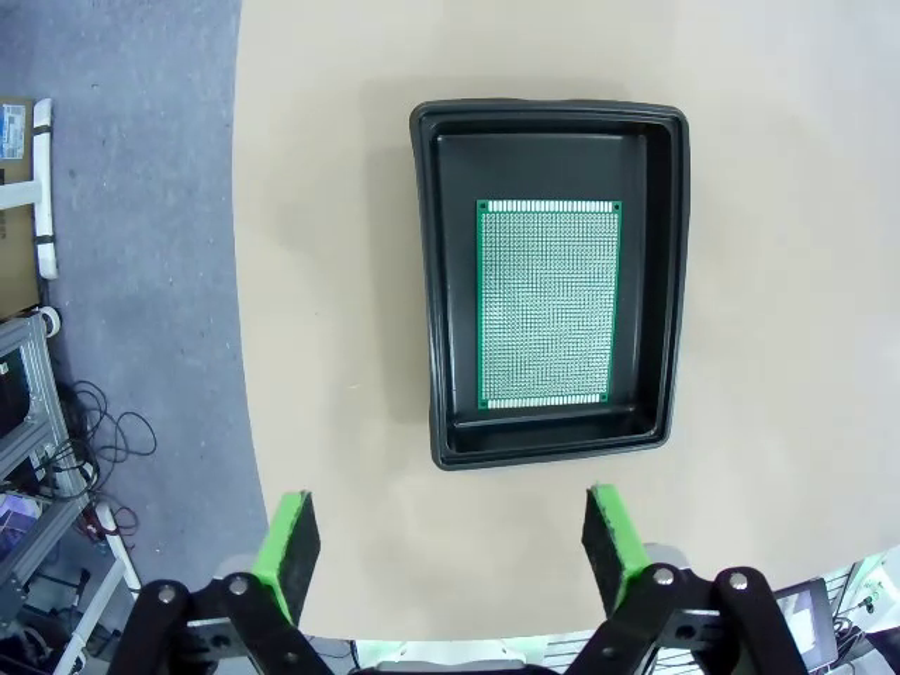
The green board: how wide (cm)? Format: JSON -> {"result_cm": 7.9}
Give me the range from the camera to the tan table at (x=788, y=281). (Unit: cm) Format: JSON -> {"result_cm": 28.0}
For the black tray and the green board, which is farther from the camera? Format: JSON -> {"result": "green board"}
